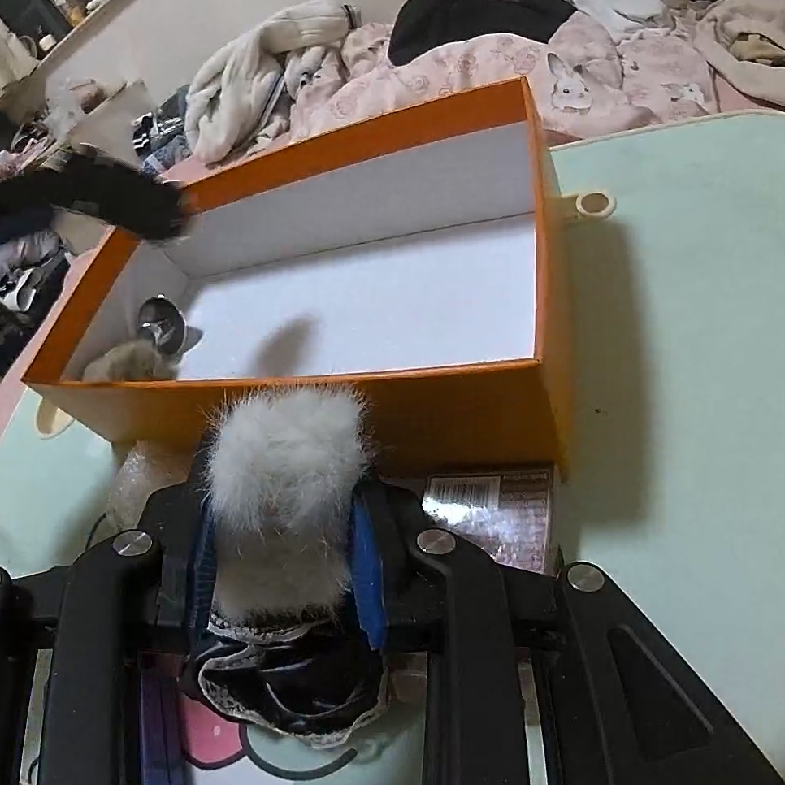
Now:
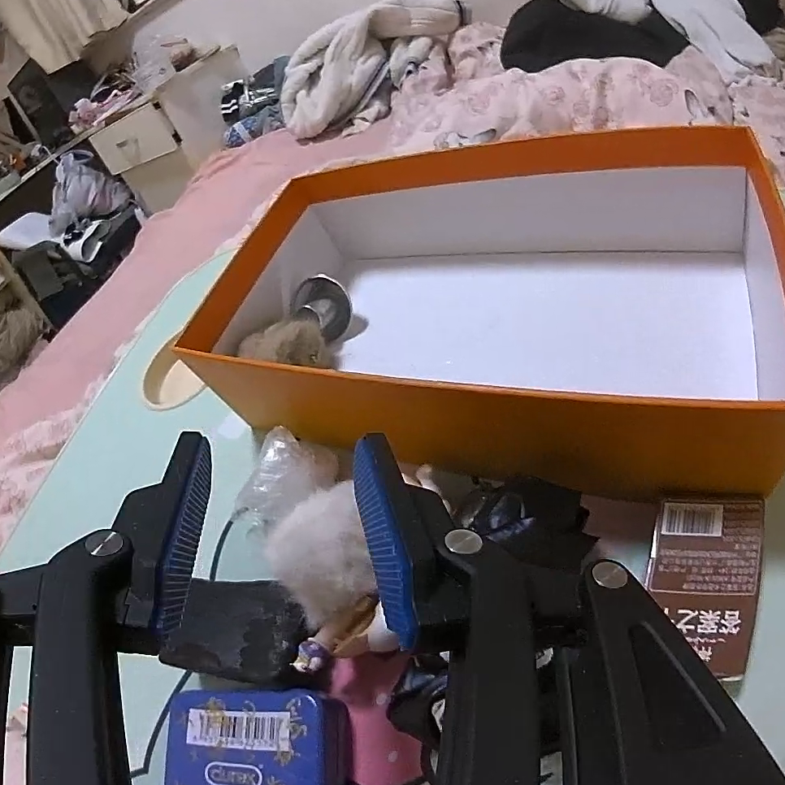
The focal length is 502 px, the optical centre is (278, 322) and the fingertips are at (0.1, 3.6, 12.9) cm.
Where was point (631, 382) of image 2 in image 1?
[406, 358]
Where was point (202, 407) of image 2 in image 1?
[75, 431]
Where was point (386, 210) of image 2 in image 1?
[220, 224]
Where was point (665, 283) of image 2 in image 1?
[469, 260]
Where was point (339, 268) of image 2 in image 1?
[184, 286]
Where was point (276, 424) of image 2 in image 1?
[136, 438]
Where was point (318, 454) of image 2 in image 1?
[174, 461]
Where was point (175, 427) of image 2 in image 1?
[57, 453]
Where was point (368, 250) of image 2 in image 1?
[210, 265]
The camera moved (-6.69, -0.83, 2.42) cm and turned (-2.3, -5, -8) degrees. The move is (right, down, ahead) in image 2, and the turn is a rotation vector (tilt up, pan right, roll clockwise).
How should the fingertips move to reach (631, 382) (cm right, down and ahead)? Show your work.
In image 1: (406, 358)
Lens distortion: too large to triangulate
Depth: about 15.9 cm
Right of the camera: about 13.8 cm
Down from the camera: about 2.3 cm
From the fingertips = (right, down, depth) - fingertips = (13.8, 2.3, 15.9) - (0.1, 3.6, 12.9) = (13.7, -1.3, 3.0) cm
Between the fingers? no
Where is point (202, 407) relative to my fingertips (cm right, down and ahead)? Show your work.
In image 1: (75, 431)
Lens distortion: too large to triangulate
Depth: about 29.9 cm
Right of the camera: about -4.6 cm
Down from the camera: about 5.2 cm
From the fingertips = (right, down, depth) - fingertips = (-4.6, 5.2, 29.9) - (0.1, 3.6, 12.9) = (-4.7, 1.6, 17.0) cm
Between the fingers? no
